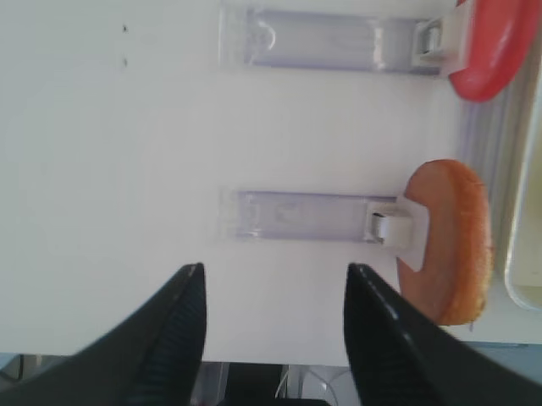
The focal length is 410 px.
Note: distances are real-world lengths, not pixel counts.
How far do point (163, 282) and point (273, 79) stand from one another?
0.16 metres

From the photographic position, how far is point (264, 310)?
0.30 metres

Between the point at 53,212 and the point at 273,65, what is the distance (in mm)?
181

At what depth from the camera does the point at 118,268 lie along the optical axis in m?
0.29

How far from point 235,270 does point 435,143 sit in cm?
16.7

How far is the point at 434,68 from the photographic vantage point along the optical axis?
0.907 feet

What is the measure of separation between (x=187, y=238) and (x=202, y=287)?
18.4cm

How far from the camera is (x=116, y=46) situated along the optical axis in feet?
0.89

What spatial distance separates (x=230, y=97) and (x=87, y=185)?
115 millimetres

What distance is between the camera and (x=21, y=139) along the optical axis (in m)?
0.28

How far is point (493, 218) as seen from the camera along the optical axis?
0.976ft

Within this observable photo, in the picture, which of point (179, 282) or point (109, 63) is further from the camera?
point (109, 63)

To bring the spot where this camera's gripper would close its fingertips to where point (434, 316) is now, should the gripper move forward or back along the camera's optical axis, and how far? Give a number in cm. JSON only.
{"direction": "forward", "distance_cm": 10.1}

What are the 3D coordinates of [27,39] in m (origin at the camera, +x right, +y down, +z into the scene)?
(-0.158, -0.094, 0.270)

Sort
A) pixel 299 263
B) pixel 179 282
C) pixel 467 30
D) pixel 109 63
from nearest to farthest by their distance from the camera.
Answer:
pixel 179 282, pixel 467 30, pixel 109 63, pixel 299 263

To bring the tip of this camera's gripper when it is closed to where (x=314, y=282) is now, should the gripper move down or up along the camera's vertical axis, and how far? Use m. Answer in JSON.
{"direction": "down", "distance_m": 0.043}

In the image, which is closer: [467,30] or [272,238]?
[467,30]

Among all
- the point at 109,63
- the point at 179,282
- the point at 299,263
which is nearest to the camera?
the point at 179,282

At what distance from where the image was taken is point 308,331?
1.006 ft

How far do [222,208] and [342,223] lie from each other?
0.09 m

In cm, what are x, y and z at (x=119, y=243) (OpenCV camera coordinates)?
(-10.7, 4.1, 29.2)

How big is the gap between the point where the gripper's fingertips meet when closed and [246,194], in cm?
17.1

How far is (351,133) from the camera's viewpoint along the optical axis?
0.29 metres

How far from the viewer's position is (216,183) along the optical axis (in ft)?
0.94

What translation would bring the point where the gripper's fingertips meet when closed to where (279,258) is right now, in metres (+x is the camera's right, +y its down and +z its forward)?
(0.004, 0.025, 0.177)

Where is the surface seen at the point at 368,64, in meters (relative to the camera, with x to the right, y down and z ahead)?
(0.065, -0.081, 0.279)

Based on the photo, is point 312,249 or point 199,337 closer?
point 199,337
